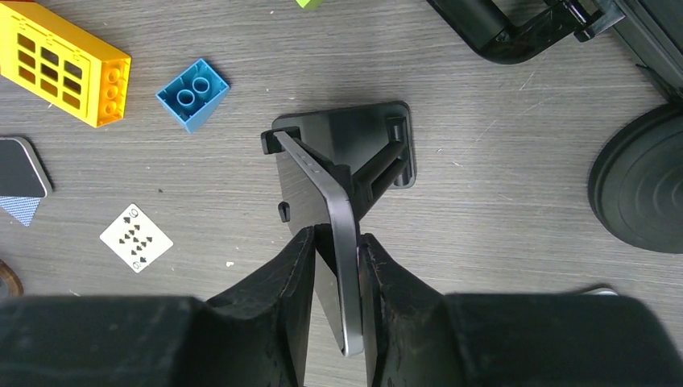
The range from the camera to the black phone stand at [354, 133] is 27 centimetres.
For the spot at pixel [163, 156] versus the spot at pixel [373, 88], the deeper object is the spot at pixel [163, 156].
Seen from the camera, the spot at pixel [174, 355] lies at a depth of 3 centimetres.
In this image, the depth of the spot at pixel [169, 217] is roughly 38 centimetres.
Taking depth into account, the black phone stand at [354, 133] and the spot at pixel [489, 235] are 14 centimetres apart.
The photo places the spot at pixel [489, 235] at a depth of 30 centimetres.
